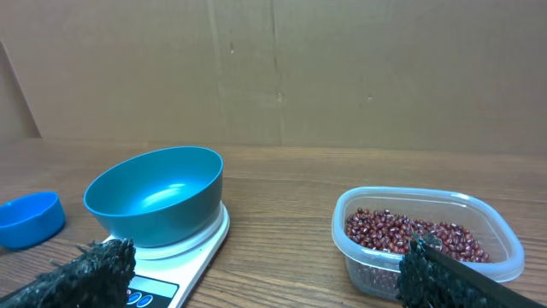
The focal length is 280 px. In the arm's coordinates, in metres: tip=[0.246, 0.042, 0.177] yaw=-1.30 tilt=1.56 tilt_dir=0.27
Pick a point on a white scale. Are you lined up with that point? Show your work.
White scale: at (172, 265)
Going straight down, the gripper lands: below the image
Offset right in the image ≈ -0.128 m
Offset up in the image ≈ 0.160 m
Image right, in the arm's axes = (cos(yaw), sin(yaw)) = (cos(-1.30), sin(-1.30)) = (0.267, -0.964)
Image up, in the arm's axes = (-sin(yaw), cos(yaw)) = (0.964, 0.267)
Move = offset right · image right + offset up · image up = -0.128 · (0.267, -0.964) + 0.160 · (0.964, 0.267) = (0.120, 0.166) m
Goal = tip + move = (0.246, 0.042) + (0.120, 0.166) = (0.366, 0.208) m
Distance to move = √(0.120² + 0.166²) = 0.205 m
Lined up (within 0.02 m)? 0.205 ≥ 0.02, so no
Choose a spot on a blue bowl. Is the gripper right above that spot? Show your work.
Blue bowl: at (152, 199)
Going straight down, the gripper lands: below the image
Offset right in the image ≈ -0.190 m
Offset up in the image ≈ 0.270 m
Image right, in the arm's axes = (cos(yaw), sin(yaw)) = (cos(-1.30), sin(-1.30)) = (0.267, -0.964)
Image up, in the arm's axes = (-sin(yaw), cos(yaw)) = (0.964, 0.267)
Move = offset right · image right + offset up · image up = -0.190 · (0.267, -0.964) + 0.270 · (0.964, 0.267) = (0.210, 0.255) m
Goal = tip + move = (0.246, 0.042) + (0.210, 0.255) = (0.456, 0.297) m
Distance to move = √(0.210² + 0.255²) = 0.330 m
Lined up (within 0.02 m)? 0.330 ≥ 0.02, so no
